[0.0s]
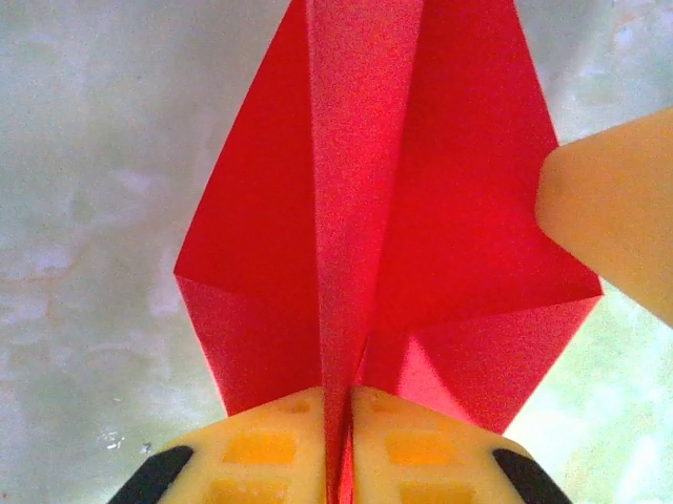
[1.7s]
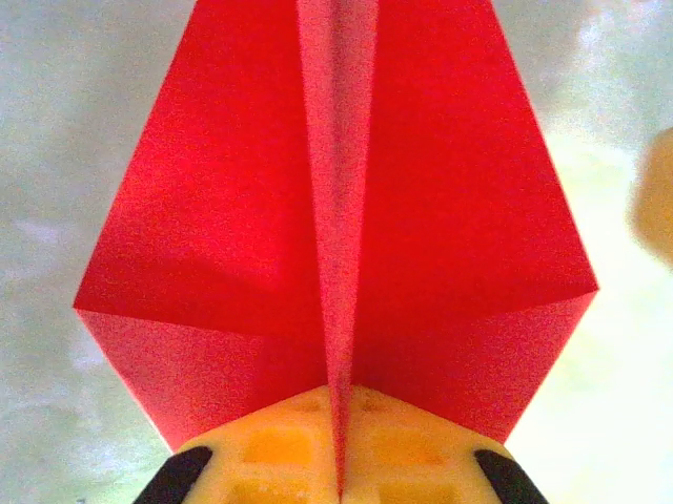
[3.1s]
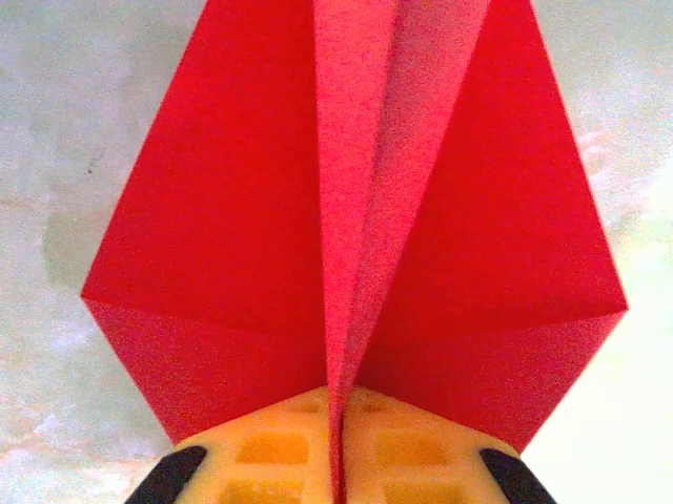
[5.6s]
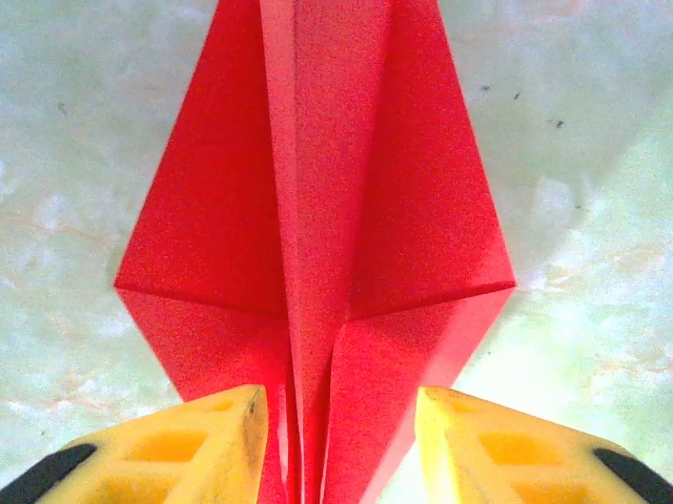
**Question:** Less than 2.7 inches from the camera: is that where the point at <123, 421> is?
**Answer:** no

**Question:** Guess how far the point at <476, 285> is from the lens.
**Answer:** 4.5 inches

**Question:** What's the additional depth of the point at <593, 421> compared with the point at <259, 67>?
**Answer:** 1.6 inches

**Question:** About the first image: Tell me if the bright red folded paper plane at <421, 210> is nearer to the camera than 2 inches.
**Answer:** no

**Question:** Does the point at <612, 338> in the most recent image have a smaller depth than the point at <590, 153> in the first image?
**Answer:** no

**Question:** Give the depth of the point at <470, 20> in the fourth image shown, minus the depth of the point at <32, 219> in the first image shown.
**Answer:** 1.8 inches

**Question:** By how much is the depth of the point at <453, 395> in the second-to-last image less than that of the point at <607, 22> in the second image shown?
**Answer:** 1.3 inches

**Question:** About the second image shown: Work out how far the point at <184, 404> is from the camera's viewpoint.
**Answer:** 3.5 inches

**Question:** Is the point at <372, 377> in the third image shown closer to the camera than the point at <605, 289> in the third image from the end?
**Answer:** yes

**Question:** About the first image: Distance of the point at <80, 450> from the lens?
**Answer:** 3.7 inches

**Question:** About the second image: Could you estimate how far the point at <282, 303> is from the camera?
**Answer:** 3.2 inches

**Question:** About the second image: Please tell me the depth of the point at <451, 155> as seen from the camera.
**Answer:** 3.5 inches

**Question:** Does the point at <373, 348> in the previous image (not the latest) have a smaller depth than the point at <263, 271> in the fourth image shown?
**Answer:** yes

